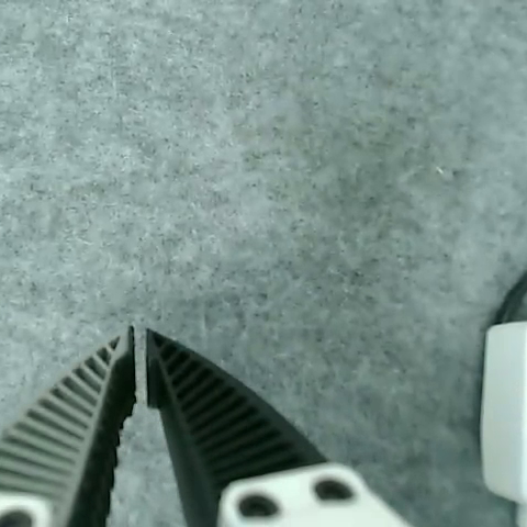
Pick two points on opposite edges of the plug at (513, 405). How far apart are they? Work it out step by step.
Physical span ≈ 5.0 cm
Edges: (513, 323), (513, 501)
Apparent span = 501 − 323 = 178 px
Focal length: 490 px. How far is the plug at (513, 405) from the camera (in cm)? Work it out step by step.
Distance from the camera = focal length × physical span ÷ apparent span = 490 × 5.0 ÷ 178 = 13.8 cm
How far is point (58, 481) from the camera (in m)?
0.079
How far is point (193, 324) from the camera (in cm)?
16.0
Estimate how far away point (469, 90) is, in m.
0.181
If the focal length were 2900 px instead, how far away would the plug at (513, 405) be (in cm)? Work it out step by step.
Distance from the camera = focal length × physical span ÷ apparent span = 2900 × 5.0 ÷ 178 = 81.5 cm
